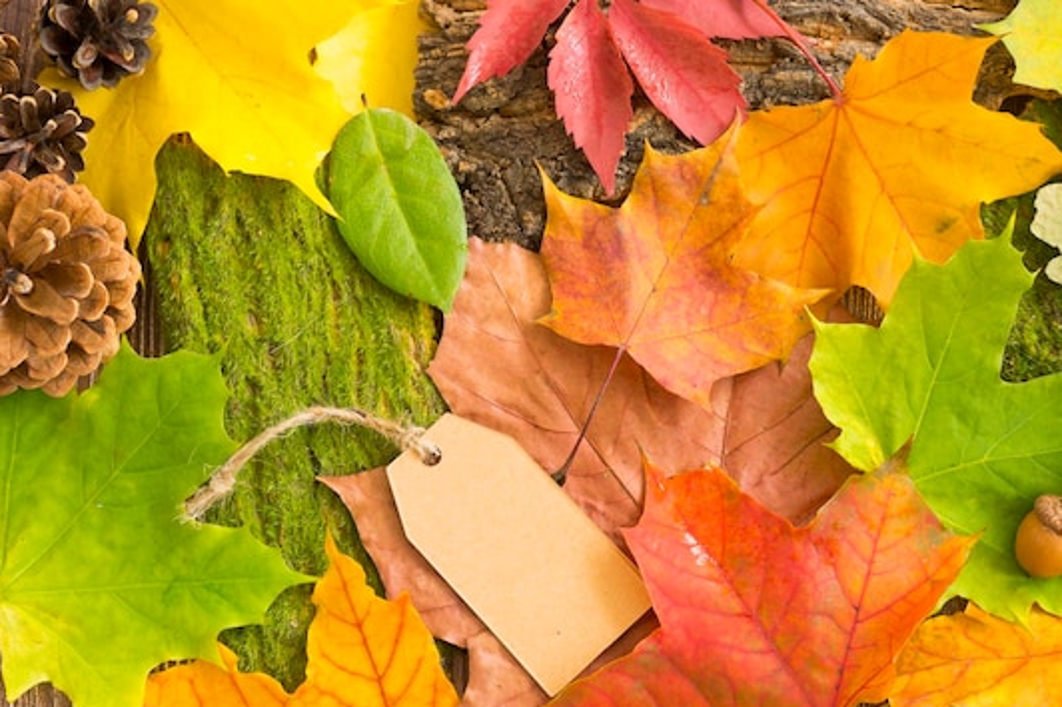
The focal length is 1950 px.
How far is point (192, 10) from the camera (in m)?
0.502
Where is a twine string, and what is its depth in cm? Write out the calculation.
Pixel: (290, 424)
Opposite edges: (186, 502), (422, 428)
Apparent size = √((422 − 186)² + (502 − 428)²) = 247 px
Real size ≈ 6.2 cm
Distance from the camera = focal length × real size ÷ apparent size = 1950 × 6.2 ÷ 247 = 48.9 cm
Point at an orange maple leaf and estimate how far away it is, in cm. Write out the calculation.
Pixel: (883, 168)
Opposite edges: (735, 260), (999, 112)
Apparent size = √((999 − 735)² + (260 − 112)²) = 303 px
Real size ≈ 7.9 cm
Distance from the camera = focal length × real size ÷ apparent size = 1950 × 7.9 ÷ 303 = 50.8 cm
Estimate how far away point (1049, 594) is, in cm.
49.2
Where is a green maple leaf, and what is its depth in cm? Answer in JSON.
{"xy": [971, 418], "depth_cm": 49.4}
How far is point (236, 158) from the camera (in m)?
0.495
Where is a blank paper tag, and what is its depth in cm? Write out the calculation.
Pixel: (518, 550)
Opposite edges: (426, 434), (603, 648)
Apparent size = √((603 − 426)² + (648 − 434)²) = 278 px
Real size ≈ 7.1 cm
Distance from the camera = focal length × real size ÷ apparent size = 1950 × 7.1 ÷ 278 = 49.8 cm
